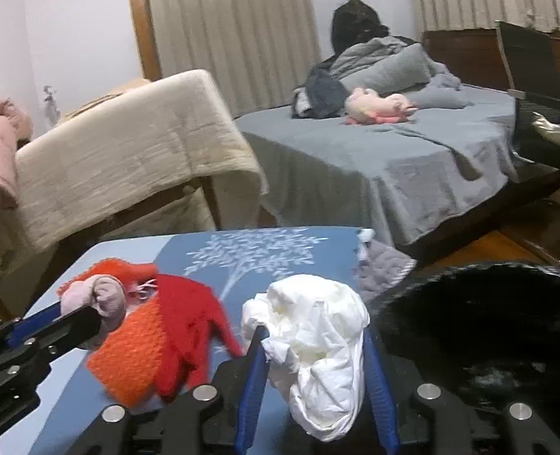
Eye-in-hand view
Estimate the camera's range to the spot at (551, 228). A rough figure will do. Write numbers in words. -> One hundred three centimetres.
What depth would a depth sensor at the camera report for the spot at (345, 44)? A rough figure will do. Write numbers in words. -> Two hundred sixty-seven centimetres.
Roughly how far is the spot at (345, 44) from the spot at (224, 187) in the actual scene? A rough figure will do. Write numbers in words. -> Two hundred sixty-four centimetres.
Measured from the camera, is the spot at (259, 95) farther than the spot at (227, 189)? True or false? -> True.
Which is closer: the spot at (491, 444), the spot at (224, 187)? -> The spot at (491, 444).
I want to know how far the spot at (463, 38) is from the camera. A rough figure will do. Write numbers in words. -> Two hundred seven centimetres.
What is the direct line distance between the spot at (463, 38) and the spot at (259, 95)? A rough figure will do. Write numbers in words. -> One hundred ninety-four centimetres.
